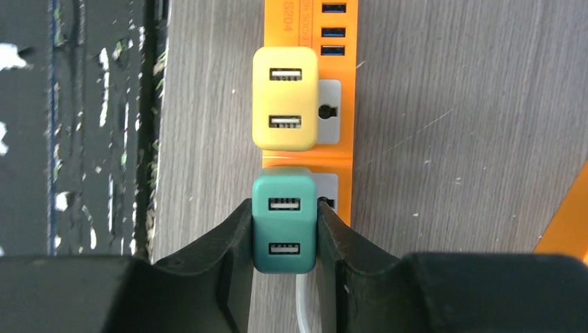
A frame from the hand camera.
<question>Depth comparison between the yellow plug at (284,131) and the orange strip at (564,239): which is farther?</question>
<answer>Comparing the yellow plug at (284,131) with the orange strip at (564,239), the object at greater depth is the orange strip.</answer>
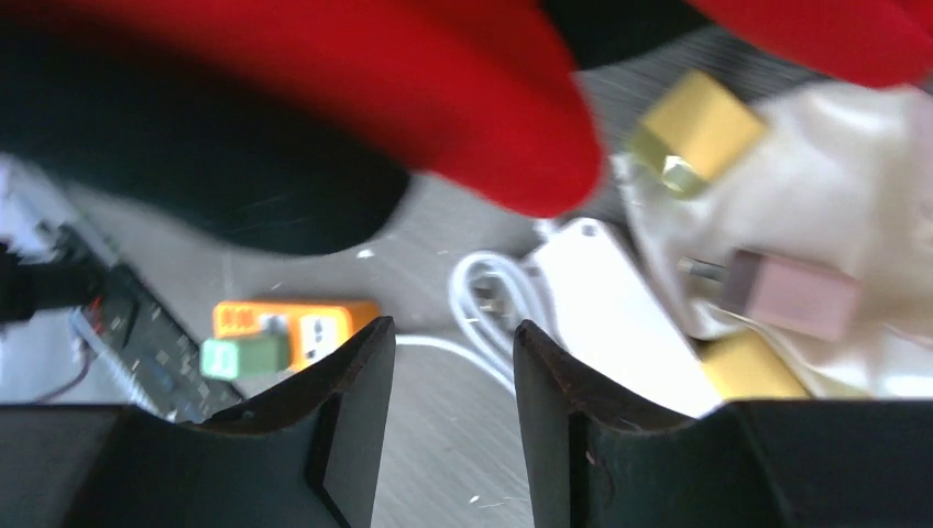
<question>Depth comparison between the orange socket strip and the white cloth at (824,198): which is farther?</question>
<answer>Comparing the orange socket strip with the white cloth at (824,198), the object at greater depth is the orange socket strip.</answer>
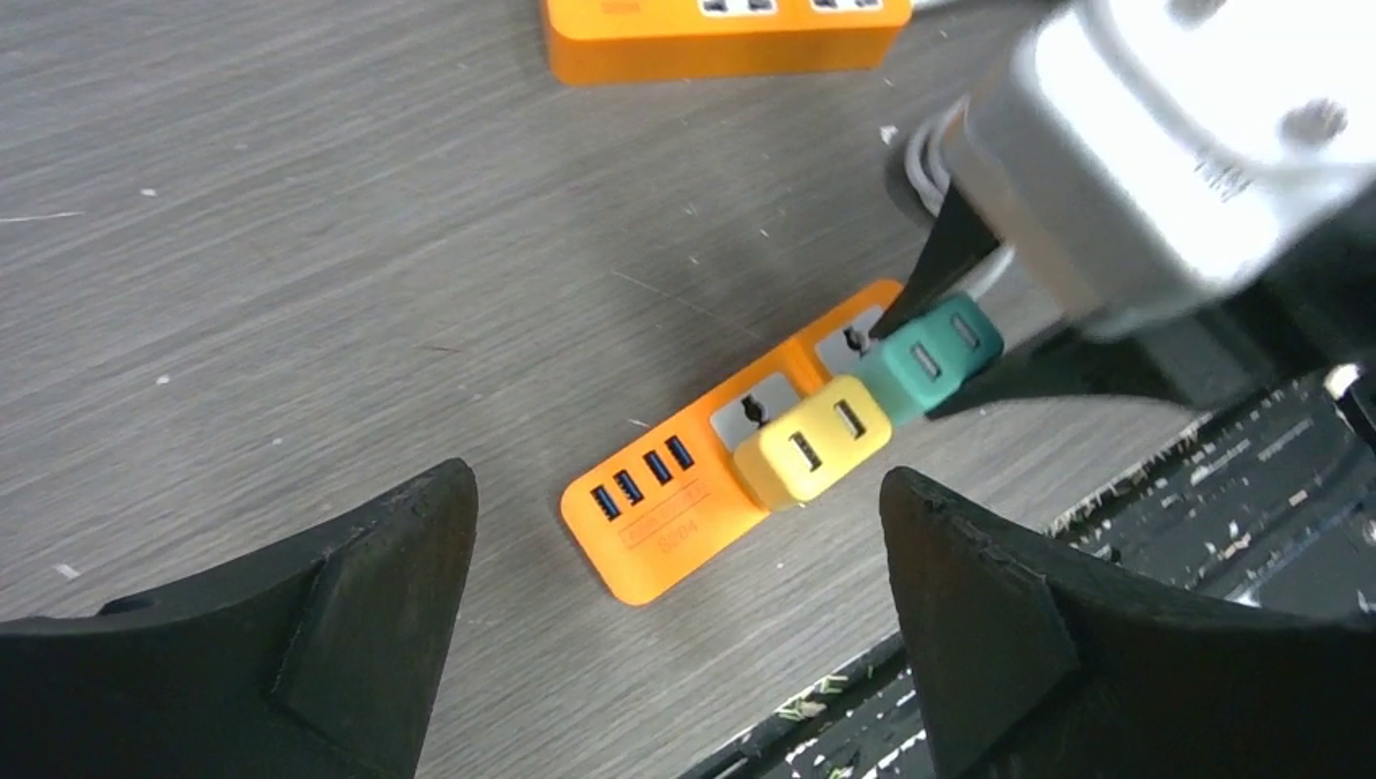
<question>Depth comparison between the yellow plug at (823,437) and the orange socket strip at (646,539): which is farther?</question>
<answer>Comparing the yellow plug at (823,437) with the orange socket strip at (646,539), the object at greater depth is the orange socket strip.</answer>
